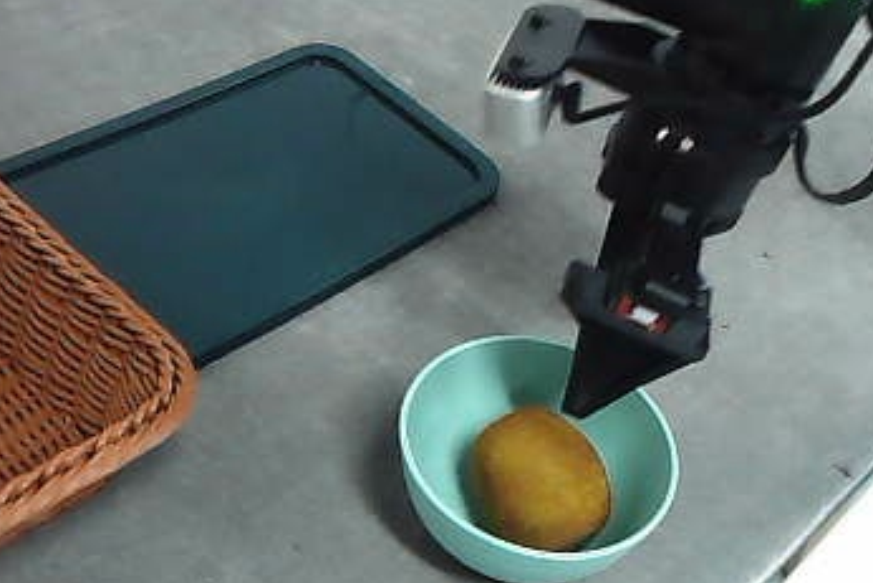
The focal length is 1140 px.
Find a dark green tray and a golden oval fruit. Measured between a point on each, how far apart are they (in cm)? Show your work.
Dark green tray: at (246, 182), depth ≈ 62.2 cm
Golden oval fruit: at (543, 480), depth ≈ 48.1 cm
Difference across the image ≈ 22.1 cm
Depth difference = 62.2 - 48.1 = 14.1 cm
Total distance = sqrt(difference across the image^2 + depth difference^2) = sqrt(22.1^2 + 14.1^2) = 26.2 cm
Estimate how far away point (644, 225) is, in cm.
43.5
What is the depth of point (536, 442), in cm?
49.2
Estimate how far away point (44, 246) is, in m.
0.478
